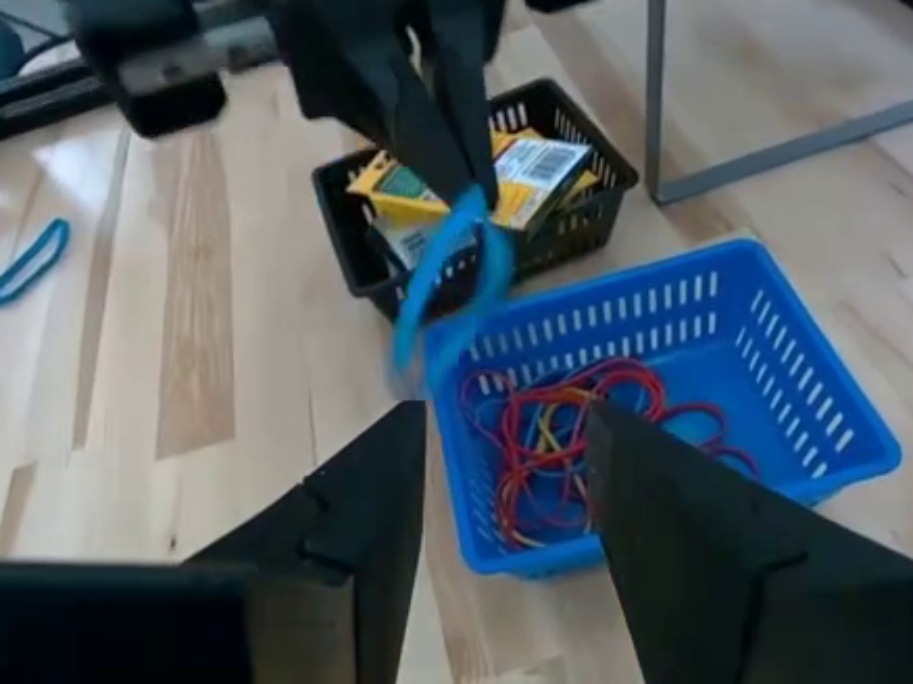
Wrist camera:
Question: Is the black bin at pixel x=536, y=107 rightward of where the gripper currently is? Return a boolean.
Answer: true

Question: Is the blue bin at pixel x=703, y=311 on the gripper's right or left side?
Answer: Right.

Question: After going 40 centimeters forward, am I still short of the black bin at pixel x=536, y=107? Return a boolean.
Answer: false

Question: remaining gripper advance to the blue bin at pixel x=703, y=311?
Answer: Close to 20.1 centimeters.

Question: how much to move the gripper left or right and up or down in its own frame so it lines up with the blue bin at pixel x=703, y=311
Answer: It's 11.1 centimeters to the right and 5.5 centimeters down in the gripper's frame.

